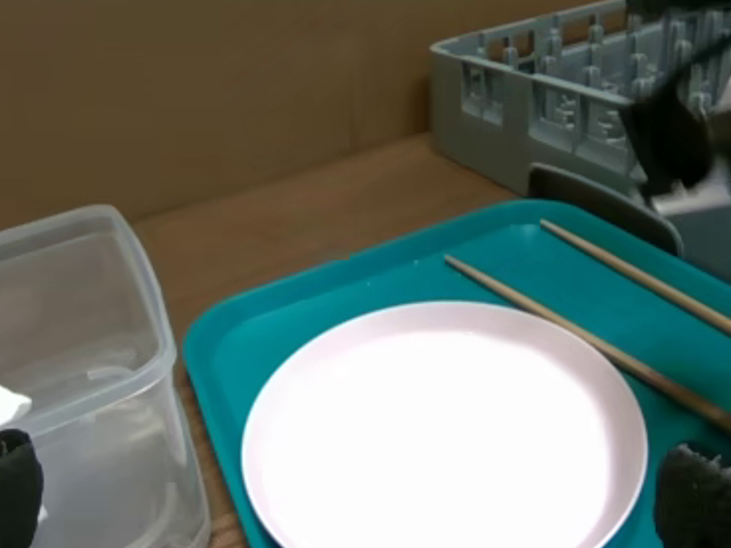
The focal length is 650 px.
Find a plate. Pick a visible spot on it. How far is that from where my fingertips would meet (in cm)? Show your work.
Where the fingertips would meet: at (344, 467), depth ≈ 9.5 cm
Plate: at (449, 453), depth ≈ 30.9 cm
Ahead = object depth - fingertip depth = 30.9 - 9.5 = 21.4 cm
Right of the fingertips ≈ 4.8 cm
Down from the fingertips ≈ 6.9 cm
Straight-line distance = √(ahead² + right² + down²) = √(21.4² + 4.8² + 6.9²) = 23.0 cm
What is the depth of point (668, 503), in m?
0.09
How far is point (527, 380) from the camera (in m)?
0.34
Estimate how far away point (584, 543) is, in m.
0.25
